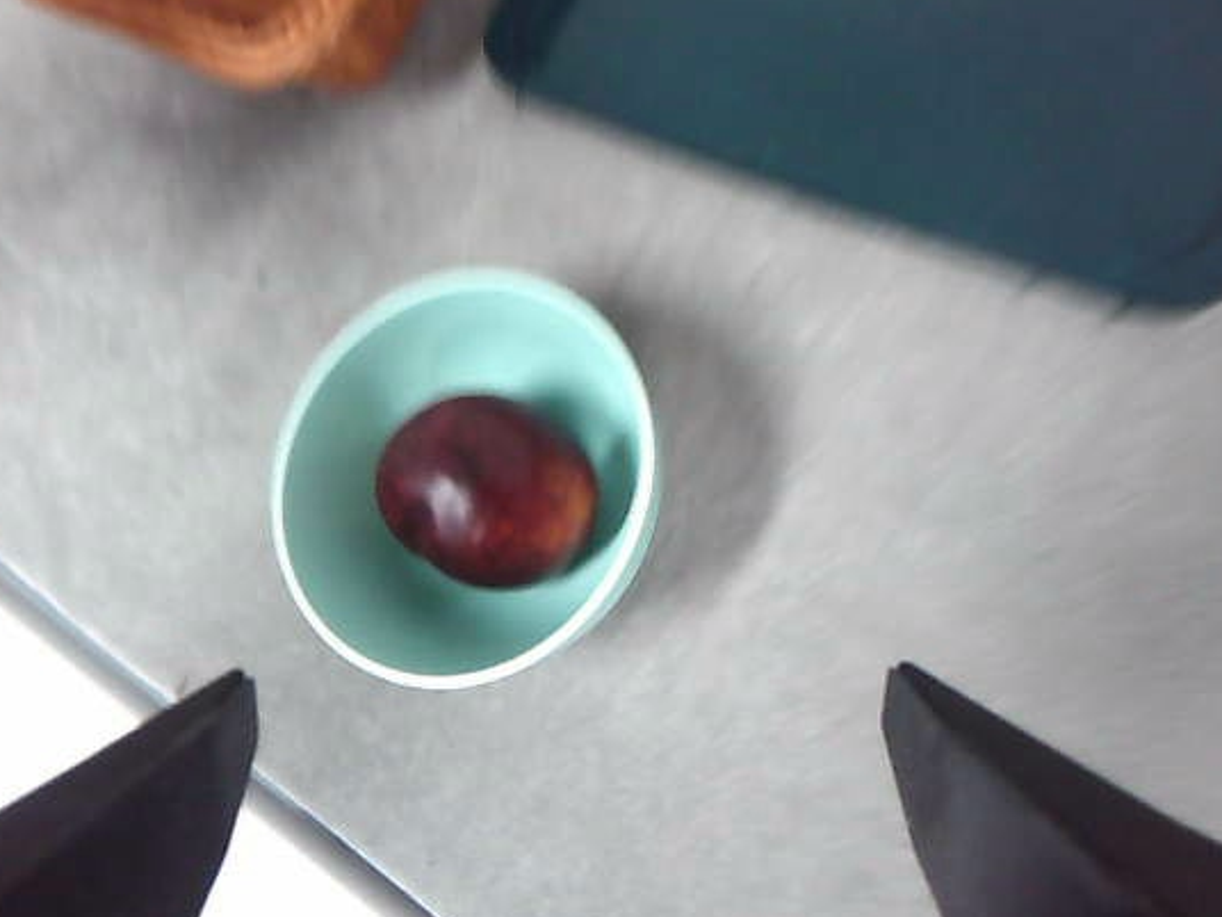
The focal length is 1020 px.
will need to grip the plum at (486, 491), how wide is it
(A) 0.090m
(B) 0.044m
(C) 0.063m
(C) 0.063m
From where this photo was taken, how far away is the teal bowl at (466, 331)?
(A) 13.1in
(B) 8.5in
(A) 13.1in
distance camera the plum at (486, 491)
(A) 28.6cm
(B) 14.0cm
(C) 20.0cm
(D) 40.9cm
(A) 28.6cm
